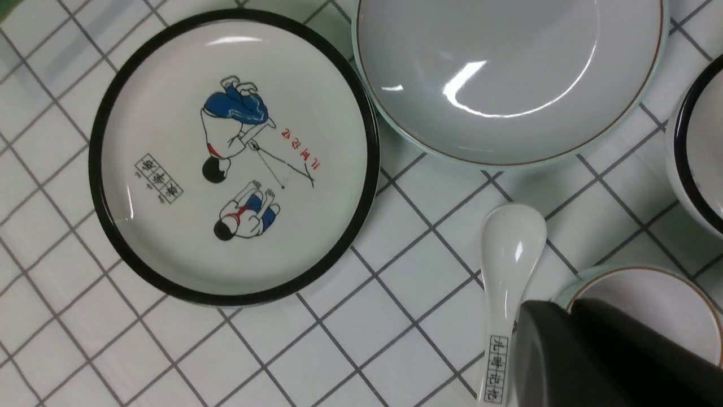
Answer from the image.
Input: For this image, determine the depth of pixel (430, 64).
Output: 12.4 in.
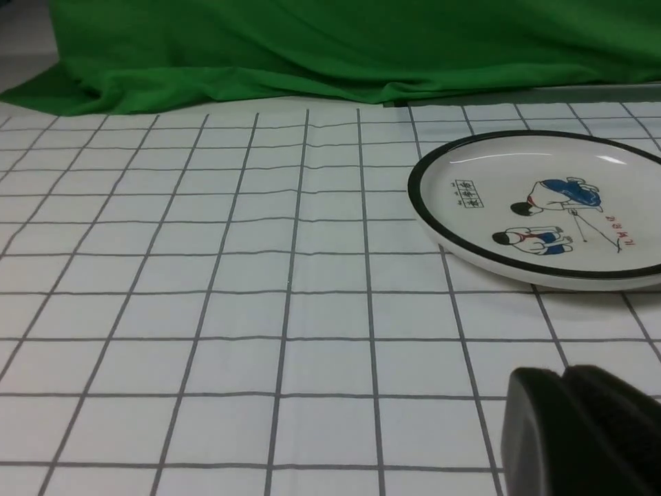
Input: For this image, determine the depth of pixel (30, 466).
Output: 10.3 in.
